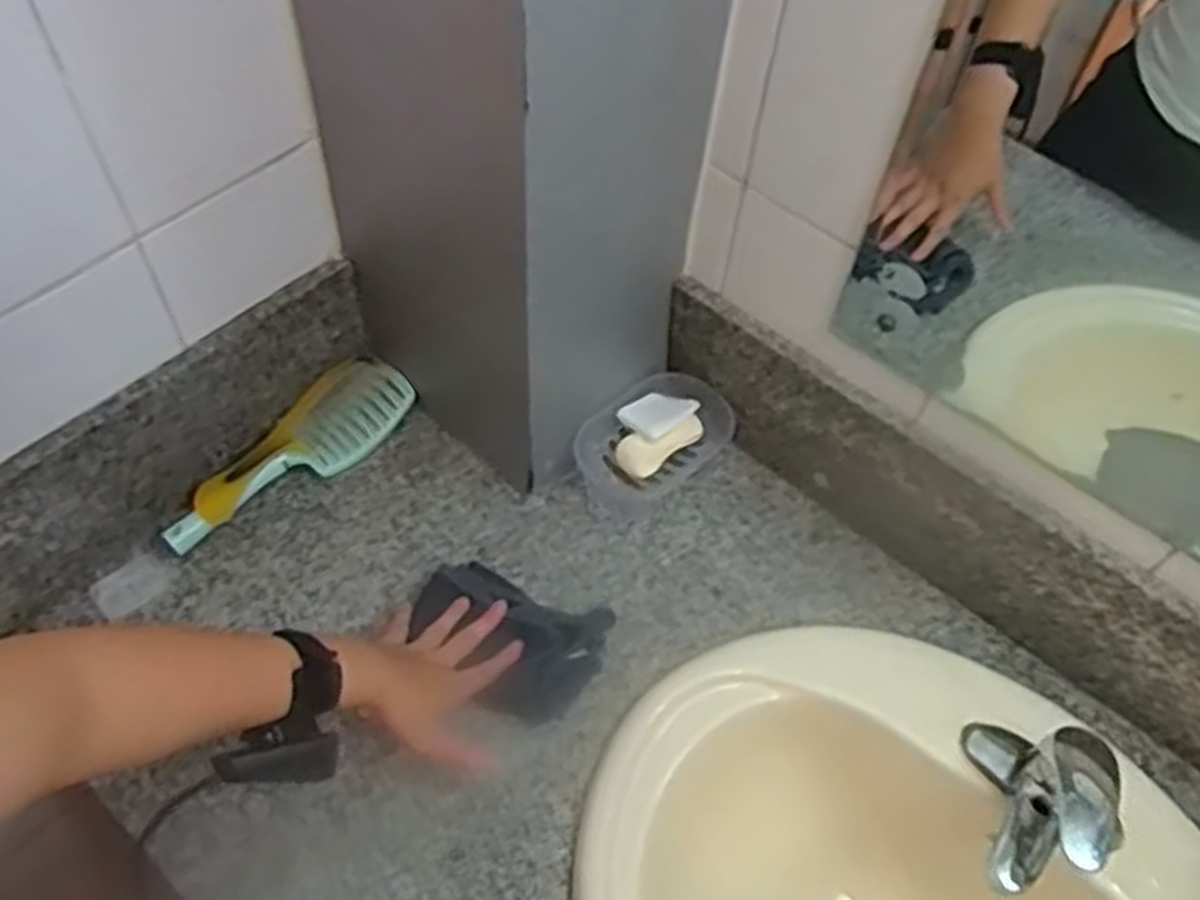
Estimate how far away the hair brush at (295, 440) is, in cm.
87.8
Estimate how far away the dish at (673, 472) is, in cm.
91.2
